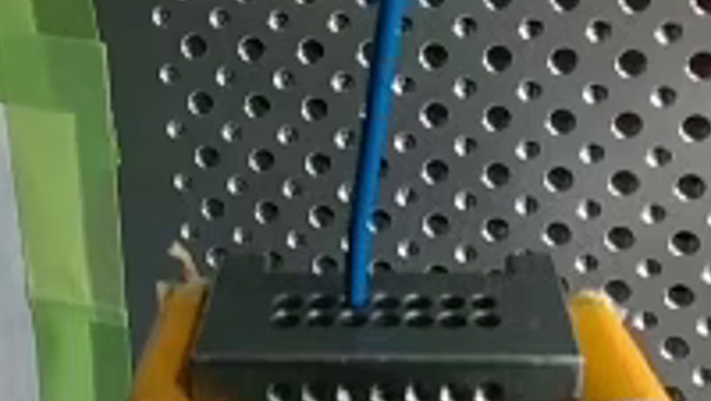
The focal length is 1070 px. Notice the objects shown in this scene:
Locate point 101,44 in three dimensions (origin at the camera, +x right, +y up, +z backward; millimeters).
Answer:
(-85, 53, -359)

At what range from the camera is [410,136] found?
0.352m

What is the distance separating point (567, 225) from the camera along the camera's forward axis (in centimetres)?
35.0

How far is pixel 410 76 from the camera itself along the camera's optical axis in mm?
339

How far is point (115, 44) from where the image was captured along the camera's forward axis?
35.8 centimetres

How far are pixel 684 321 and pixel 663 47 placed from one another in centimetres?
9.6

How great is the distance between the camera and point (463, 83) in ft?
1.113

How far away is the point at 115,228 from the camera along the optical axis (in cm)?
39.3

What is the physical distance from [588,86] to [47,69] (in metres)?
0.182

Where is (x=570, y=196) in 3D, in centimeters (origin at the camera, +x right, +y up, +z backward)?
(7.0, 0.1, -34.5)

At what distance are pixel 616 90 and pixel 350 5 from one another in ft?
0.283

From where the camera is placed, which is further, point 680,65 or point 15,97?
point 15,97

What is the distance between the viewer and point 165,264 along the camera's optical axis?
1.297 ft

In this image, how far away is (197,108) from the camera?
0.364 metres

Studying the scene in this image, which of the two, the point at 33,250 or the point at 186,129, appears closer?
the point at 186,129

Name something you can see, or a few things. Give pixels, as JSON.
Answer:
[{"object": "connector", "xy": [389, 328]}]

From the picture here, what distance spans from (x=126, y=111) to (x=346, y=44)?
8.4cm
